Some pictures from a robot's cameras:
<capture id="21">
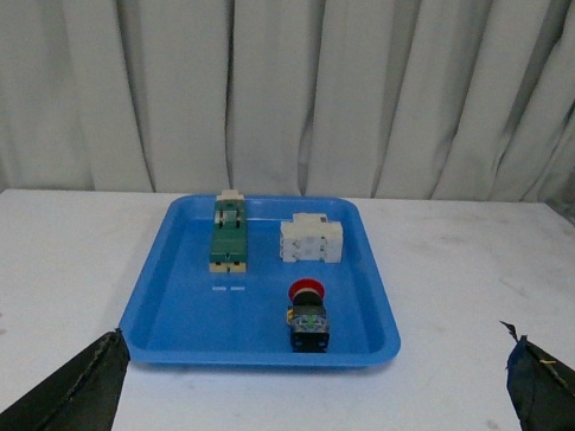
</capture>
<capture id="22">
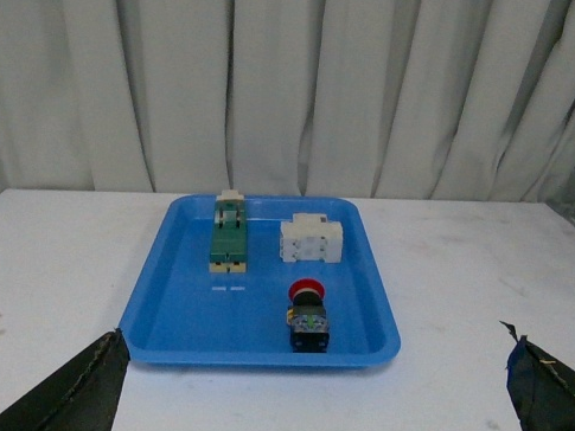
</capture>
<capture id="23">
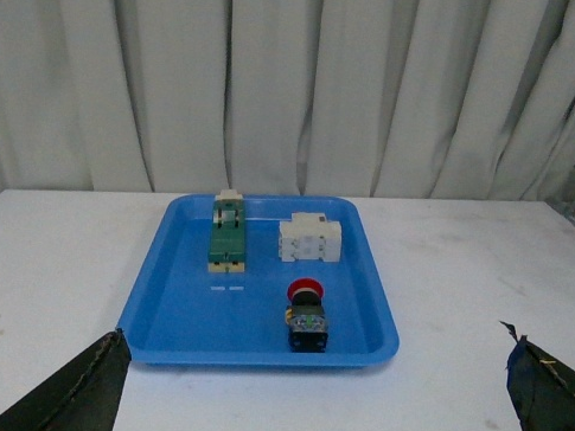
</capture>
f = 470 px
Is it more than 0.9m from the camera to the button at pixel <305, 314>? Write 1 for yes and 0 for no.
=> 0
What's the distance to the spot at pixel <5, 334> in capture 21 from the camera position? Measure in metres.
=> 0.465m, roughly.
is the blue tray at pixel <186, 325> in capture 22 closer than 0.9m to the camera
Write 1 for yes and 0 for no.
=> 1
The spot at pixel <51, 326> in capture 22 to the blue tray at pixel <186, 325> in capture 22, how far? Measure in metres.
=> My estimate is 0.142m.
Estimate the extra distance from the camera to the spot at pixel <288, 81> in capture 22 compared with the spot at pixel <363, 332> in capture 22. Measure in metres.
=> That's about 0.169m.
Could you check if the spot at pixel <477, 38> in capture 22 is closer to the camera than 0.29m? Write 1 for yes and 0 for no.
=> 0
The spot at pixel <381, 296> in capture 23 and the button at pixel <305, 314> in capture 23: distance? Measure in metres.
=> They're about 0.088m apart.
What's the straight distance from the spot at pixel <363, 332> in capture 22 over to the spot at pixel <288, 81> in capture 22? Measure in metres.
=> Around 0.357m, point to point.
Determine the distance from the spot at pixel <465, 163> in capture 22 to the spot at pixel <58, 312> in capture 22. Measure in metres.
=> That's roughly 0.596m.
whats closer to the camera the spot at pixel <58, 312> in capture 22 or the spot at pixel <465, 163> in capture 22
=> The closer one is the spot at pixel <58, 312> in capture 22.
